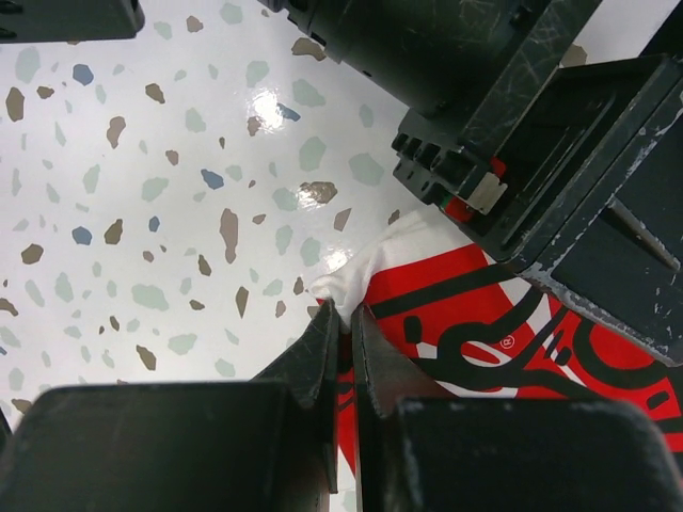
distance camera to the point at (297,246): 23 cm
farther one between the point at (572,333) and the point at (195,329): The point at (195,329)
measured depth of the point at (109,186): 26 cm
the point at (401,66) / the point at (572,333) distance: 14 cm
